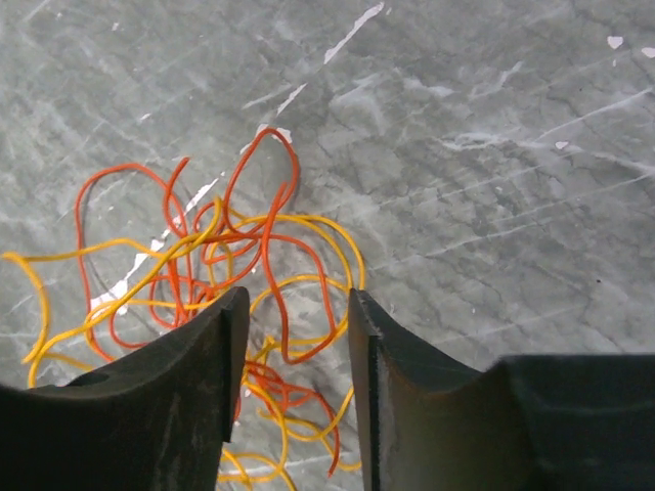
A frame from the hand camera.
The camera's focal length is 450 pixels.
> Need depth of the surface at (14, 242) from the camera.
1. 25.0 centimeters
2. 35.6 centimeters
1
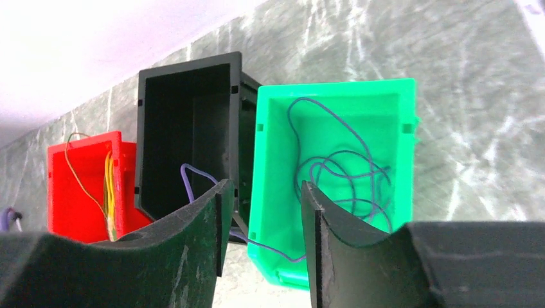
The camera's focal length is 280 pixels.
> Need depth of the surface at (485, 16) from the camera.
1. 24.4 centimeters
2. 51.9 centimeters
1
